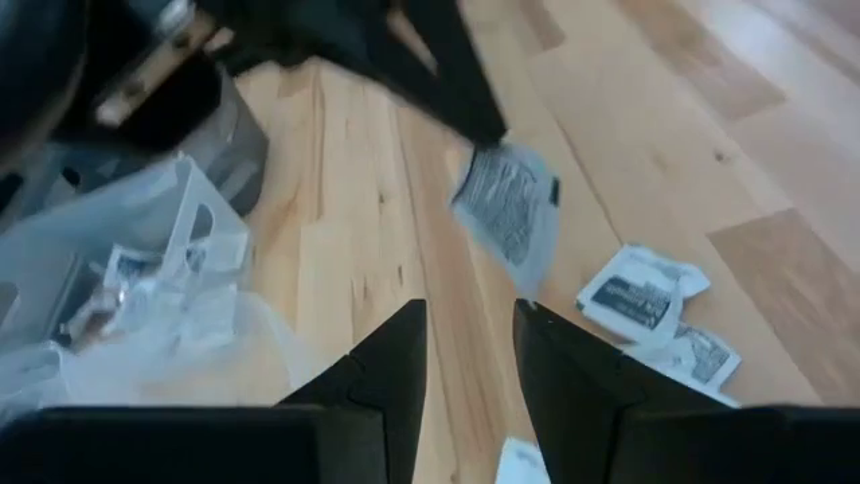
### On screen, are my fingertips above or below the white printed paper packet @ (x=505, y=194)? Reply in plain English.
In the image, the fingertips are below the white printed paper packet @ (x=505, y=194).

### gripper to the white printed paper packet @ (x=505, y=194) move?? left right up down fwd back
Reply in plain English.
0.8 cm to the right, 3.1 cm up and 0.8 cm forward to reach the white printed paper packet @ (x=505, y=194).

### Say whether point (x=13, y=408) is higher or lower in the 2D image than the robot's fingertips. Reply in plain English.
Point (x=13, y=408) is lower in the 2D image.

